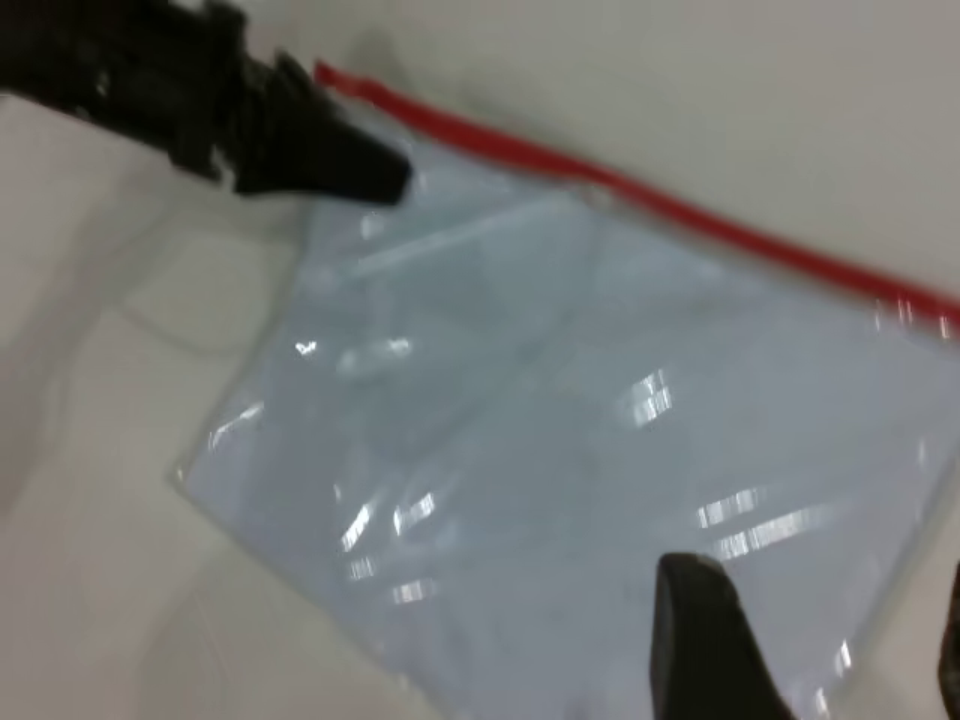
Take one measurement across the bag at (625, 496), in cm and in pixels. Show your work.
True span ≈ 28.2 cm
Edges: (255, 352), (884, 598)
Span in the image = √((884 − 255)² + (598 − 352)²) = 675 px
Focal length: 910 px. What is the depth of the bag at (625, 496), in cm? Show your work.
Distance = focal length × true span / span in the image = 910 × 28.2 / 675 = 38.0 cm
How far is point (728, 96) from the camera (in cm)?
37.6
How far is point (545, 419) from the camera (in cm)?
35.9
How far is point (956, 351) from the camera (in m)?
0.310
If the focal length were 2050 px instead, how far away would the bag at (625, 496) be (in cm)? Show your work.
Distance = focal length × true span / span in the image = 2050 × 28.2 / 675 = 85.6 cm
